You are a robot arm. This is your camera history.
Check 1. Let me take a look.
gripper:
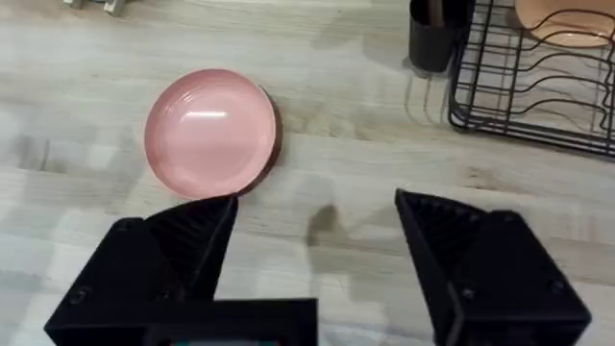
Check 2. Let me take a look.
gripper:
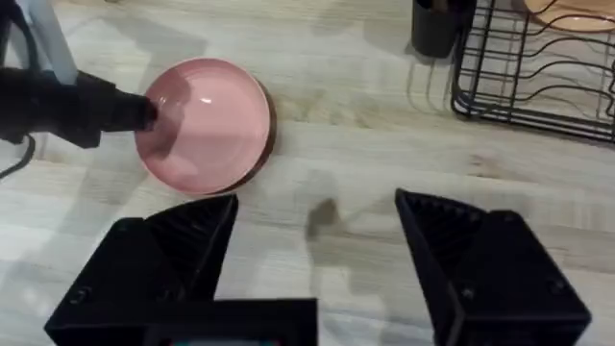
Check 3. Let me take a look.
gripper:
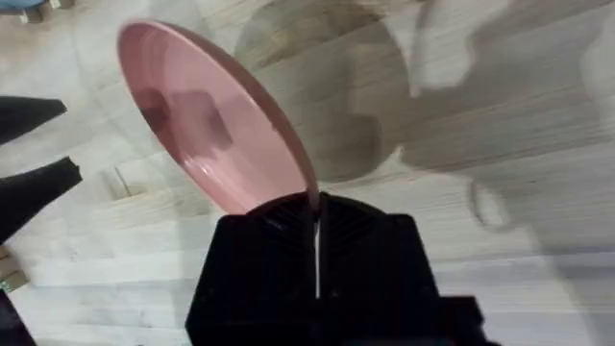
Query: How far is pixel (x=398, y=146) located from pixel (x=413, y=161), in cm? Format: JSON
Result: {"value_cm": 2}
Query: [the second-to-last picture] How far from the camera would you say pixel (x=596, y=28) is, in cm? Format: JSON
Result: {"value_cm": 41}
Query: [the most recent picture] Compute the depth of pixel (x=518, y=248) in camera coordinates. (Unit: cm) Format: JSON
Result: {"value_cm": 30}
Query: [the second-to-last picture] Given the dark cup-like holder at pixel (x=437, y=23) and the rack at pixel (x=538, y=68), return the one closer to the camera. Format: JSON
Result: {"value": "dark cup-like holder"}
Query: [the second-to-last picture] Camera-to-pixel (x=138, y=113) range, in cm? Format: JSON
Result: {"value_cm": 39}
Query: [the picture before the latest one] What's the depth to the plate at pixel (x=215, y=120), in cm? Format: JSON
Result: {"value_cm": 46}
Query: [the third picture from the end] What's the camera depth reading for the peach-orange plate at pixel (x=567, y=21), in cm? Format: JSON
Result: {"value_cm": 42}
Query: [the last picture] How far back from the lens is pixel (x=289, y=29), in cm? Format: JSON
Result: {"value_cm": 32}
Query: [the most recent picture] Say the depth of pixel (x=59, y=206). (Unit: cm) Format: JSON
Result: {"value_cm": 59}
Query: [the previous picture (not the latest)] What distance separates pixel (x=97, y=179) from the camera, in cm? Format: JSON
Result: {"value_cm": 48}
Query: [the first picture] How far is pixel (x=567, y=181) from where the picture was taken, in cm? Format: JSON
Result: {"value_cm": 41}
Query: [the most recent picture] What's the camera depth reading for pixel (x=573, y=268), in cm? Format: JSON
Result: {"value_cm": 29}
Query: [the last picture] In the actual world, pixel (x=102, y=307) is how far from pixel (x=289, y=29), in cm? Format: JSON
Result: {"value_cm": 62}
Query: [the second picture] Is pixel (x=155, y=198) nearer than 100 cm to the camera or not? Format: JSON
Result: {"value": true}
